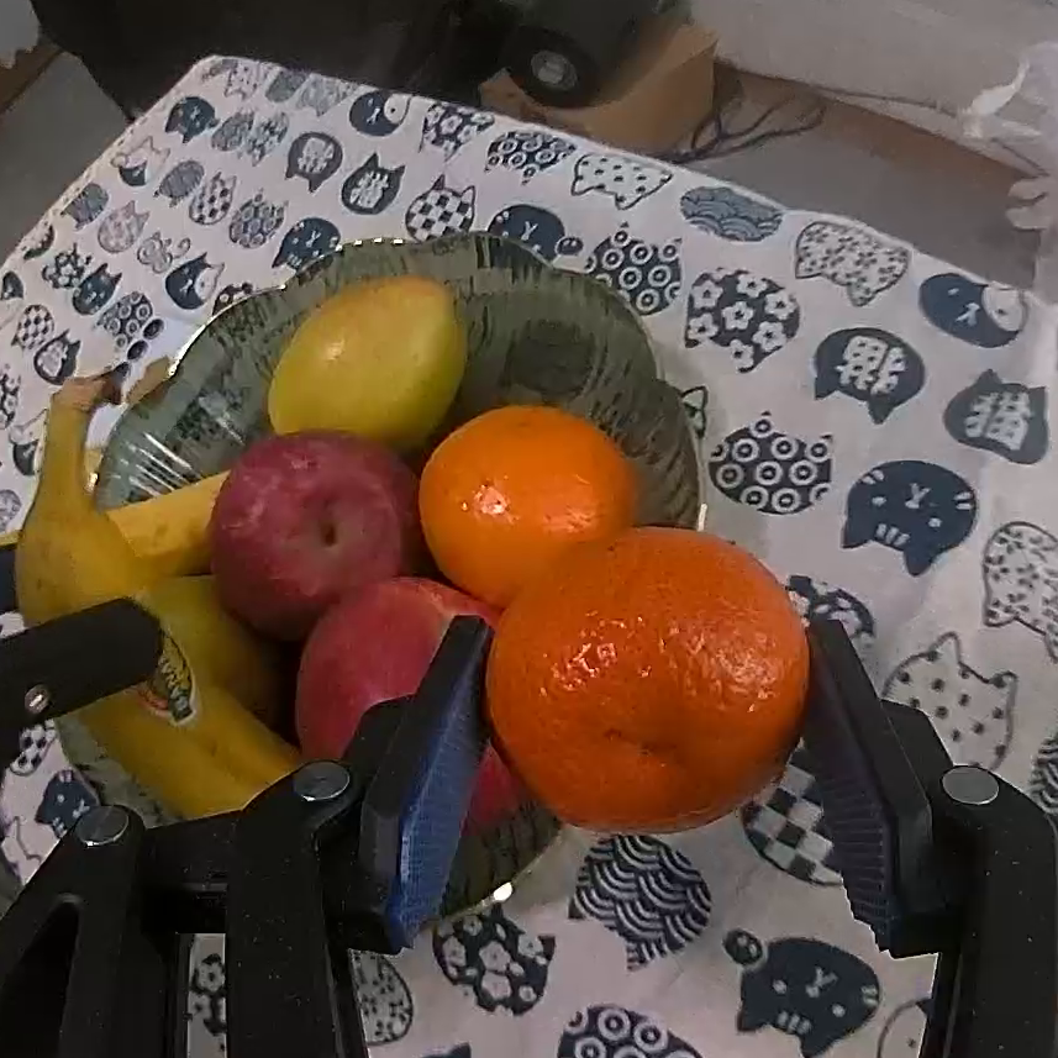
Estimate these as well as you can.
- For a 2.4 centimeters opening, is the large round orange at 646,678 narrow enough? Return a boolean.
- False
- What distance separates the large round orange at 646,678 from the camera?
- About 90 millimeters
